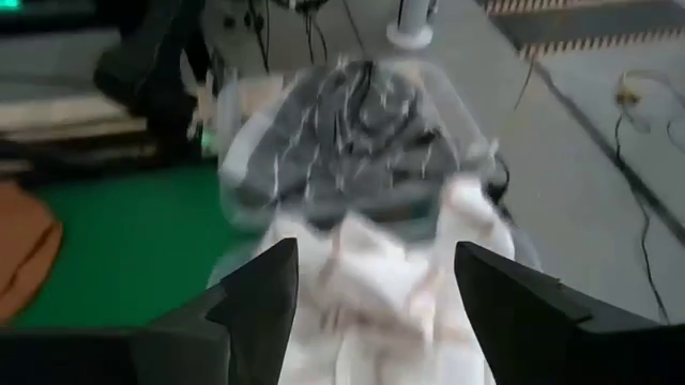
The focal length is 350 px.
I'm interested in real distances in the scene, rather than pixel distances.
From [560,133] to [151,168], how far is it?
73.47 inches

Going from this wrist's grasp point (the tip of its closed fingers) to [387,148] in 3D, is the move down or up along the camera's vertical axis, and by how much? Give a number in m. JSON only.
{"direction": "up", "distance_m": 0.061}

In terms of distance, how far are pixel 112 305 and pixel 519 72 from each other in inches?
88.22

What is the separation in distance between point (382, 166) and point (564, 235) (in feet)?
4.604

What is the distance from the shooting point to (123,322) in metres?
0.372

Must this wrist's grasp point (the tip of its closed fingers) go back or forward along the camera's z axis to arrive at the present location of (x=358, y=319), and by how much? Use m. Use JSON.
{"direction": "forward", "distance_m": 0.155}

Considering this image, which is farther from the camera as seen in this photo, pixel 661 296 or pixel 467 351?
pixel 661 296

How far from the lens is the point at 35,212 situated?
43.2cm

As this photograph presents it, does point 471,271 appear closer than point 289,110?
Yes

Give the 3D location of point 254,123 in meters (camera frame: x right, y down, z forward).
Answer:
(-0.093, -0.070, 0.344)

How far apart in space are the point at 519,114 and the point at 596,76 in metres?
0.660

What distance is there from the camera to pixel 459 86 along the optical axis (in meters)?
1.936

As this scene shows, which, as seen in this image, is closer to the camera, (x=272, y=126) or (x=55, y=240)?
(x=272, y=126)

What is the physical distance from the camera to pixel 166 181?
18.88 inches

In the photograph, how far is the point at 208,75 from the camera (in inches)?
22.12

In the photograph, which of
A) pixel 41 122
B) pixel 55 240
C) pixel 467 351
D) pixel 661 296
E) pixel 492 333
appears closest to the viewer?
pixel 492 333

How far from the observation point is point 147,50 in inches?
15.25

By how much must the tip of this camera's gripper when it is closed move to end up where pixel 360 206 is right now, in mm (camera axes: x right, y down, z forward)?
(0, -8, 183)

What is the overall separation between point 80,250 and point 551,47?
2.595 metres

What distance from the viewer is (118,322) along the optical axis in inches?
14.62

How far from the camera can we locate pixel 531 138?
171.9cm

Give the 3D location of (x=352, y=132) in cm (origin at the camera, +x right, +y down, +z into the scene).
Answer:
(0.5, -6.2, 34.8)

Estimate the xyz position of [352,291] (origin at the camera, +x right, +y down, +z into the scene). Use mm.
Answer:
(4, 73, 261)

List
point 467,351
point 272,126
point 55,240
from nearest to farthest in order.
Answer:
point 467,351 < point 272,126 < point 55,240

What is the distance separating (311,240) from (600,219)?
161.1 centimetres

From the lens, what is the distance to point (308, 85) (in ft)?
1.171

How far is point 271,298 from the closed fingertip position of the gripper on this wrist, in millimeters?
41
